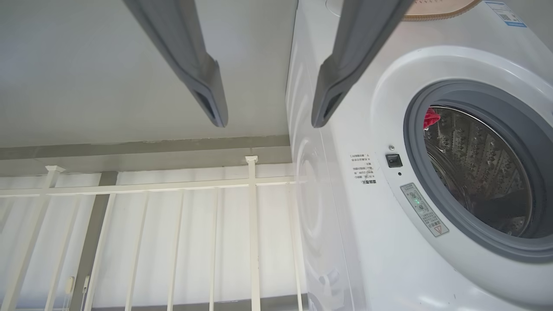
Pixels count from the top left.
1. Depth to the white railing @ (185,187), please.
1099 millimeters
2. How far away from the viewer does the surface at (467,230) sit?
295 millimeters
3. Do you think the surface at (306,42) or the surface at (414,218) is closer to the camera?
the surface at (414,218)
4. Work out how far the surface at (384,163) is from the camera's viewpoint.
331 millimeters
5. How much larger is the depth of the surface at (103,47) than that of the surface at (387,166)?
246 millimeters
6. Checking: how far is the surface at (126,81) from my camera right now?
700 millimeters
